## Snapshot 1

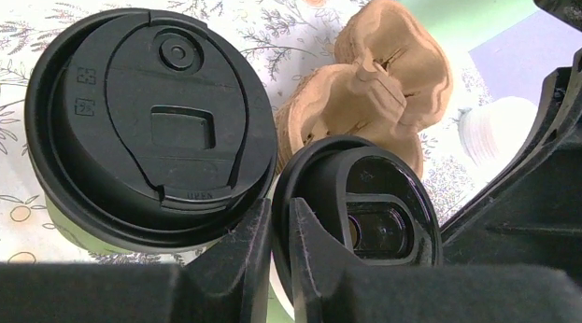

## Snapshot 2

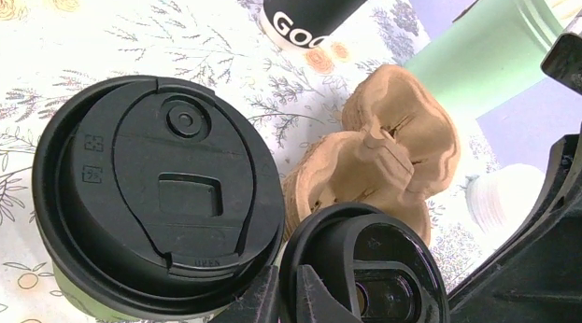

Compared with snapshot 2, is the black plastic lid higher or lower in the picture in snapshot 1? higher
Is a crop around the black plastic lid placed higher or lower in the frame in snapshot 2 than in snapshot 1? lower
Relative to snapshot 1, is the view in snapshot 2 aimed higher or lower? higher
